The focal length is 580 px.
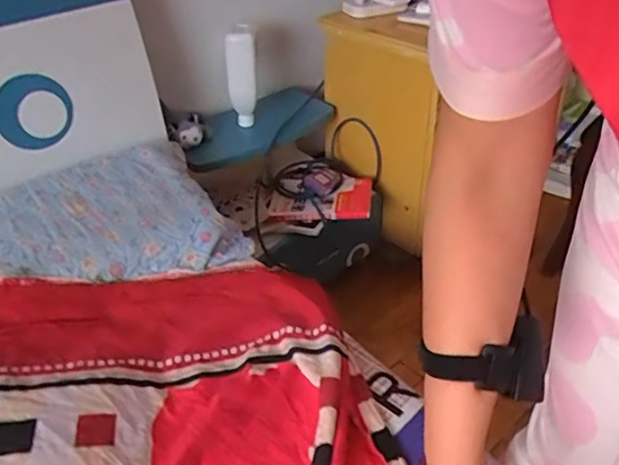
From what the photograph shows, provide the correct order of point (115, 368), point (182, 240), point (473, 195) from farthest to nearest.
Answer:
point (182, 240)
point (115, 368)
point (473, 195)

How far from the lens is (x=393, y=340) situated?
145.9cm

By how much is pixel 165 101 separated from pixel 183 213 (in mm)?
417

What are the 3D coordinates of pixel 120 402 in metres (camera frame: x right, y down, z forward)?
(-0.262, 0.236, 0.808)

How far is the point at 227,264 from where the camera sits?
1.098m

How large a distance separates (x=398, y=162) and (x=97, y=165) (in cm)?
73.8

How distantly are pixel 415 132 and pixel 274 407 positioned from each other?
0.908 m

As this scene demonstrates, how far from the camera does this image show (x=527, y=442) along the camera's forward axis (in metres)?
0.725

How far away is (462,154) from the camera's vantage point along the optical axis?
1.361 ft

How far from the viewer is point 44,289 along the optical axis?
36.88 inches

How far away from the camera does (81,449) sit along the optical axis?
28.44 inches

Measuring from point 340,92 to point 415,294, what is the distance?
1.886ft

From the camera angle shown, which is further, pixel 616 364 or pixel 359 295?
pixel 359 295

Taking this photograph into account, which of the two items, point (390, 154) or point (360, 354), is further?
point (390, 154)

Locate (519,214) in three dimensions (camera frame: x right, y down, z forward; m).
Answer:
(0.158, -0.013, 0.437)

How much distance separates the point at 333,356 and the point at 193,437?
227 millimetres

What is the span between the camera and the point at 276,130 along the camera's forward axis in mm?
1577

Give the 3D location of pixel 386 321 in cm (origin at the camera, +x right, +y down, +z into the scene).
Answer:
(20.4, 23.7, 154.4)

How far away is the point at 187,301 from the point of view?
0.971 metres

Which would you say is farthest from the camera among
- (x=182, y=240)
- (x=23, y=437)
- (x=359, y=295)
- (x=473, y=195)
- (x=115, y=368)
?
(x=359, y=295)

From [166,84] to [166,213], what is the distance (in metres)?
0.456

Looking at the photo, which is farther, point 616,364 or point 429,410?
point 616,364

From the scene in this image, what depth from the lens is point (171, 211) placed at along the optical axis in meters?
1.114
